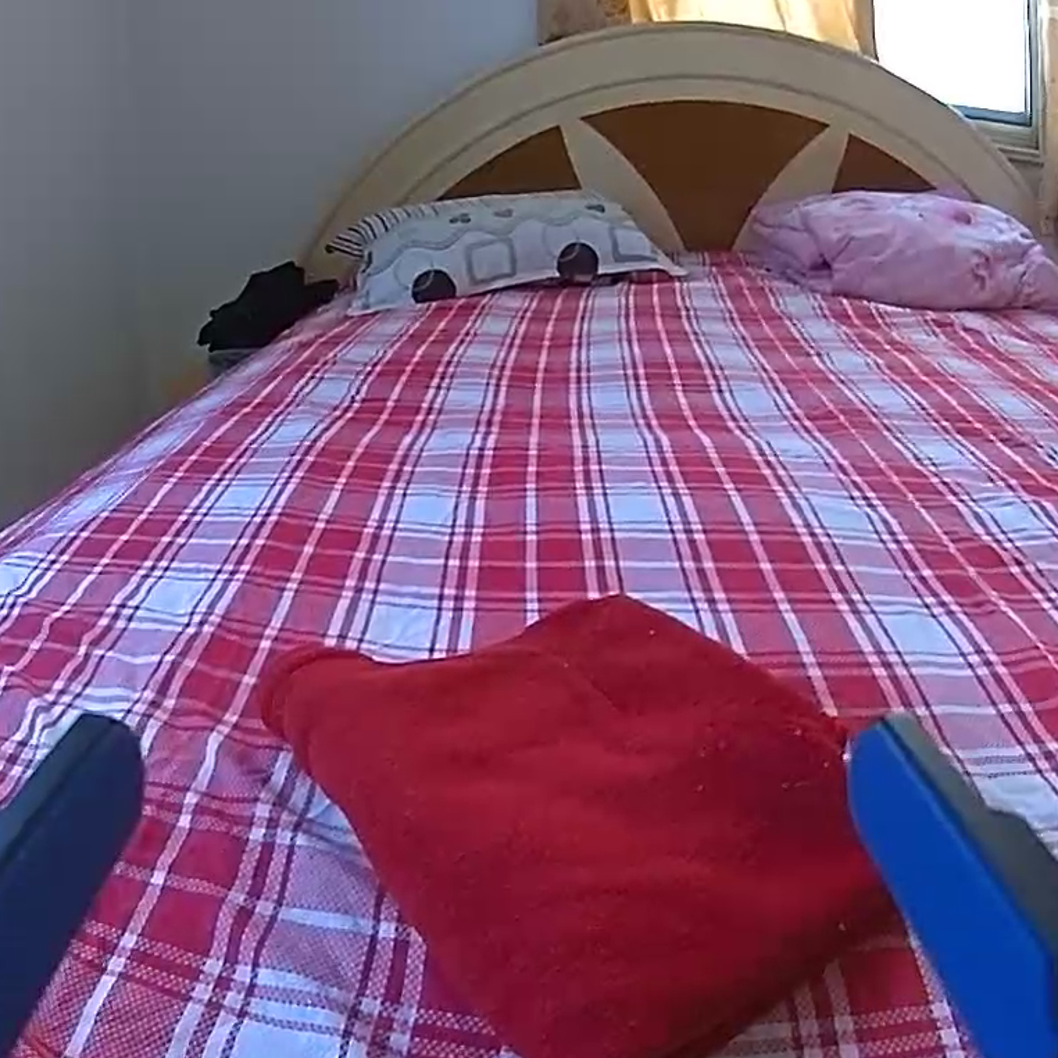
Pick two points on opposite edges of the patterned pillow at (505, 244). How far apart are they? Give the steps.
Physical size: about 53.1 cm
Edge pixels: (358, 263), (639, 227)
Apparent size = sqrt((639 - 358)^2 + (263 - 227)^2) = 283 px
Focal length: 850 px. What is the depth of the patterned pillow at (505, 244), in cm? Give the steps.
Depth = focal length * physical size / apparent size = 850 * 53.1 / 283 = 159.5 cm
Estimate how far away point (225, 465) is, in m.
0.789
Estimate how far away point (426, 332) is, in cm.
127.1
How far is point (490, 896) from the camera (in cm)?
27.0
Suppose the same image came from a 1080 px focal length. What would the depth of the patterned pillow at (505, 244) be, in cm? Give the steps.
Depth = focal length * physical size / apparent size = 1080 * 53.1 / 283 = 202.6 cm
